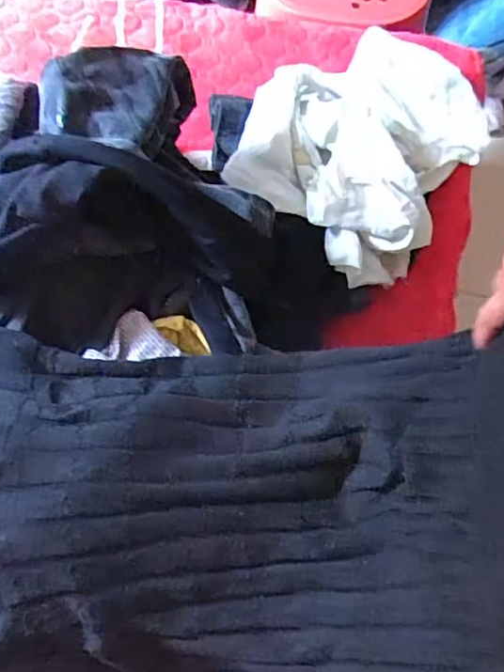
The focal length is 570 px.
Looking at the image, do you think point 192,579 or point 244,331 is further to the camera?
point 244,331

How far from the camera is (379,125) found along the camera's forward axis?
73.0 centimetres

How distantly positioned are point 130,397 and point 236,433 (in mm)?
108

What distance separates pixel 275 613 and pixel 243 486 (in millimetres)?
108

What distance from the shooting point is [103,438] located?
51.4 centimetres

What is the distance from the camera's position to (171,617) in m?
0.49

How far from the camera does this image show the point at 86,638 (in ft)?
1.59

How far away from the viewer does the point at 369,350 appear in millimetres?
522

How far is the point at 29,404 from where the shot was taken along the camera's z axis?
54.1 cm

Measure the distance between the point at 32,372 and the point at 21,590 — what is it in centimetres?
19.7

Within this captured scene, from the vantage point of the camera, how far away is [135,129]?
23.06 inches

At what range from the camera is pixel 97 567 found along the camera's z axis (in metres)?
0.48

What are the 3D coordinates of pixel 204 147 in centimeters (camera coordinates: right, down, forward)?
(-7.2, -27.9, 84.8)

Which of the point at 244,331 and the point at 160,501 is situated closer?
the point at 160,501

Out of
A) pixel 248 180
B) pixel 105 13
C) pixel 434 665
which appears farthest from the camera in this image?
pixel 105 13

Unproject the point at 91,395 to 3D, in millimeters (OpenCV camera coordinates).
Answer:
(-157, 58, 551)

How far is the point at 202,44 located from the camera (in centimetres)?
89.6

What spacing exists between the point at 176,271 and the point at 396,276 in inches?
12.22

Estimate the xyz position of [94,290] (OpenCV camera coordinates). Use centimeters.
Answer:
(-17.1, -4.8, 61.2)

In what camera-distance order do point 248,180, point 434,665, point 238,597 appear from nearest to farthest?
point 434,665, point 238,597, point 248,180

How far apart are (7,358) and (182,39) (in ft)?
1.99

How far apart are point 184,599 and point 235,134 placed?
1.926 ft

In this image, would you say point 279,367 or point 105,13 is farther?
point 105,13
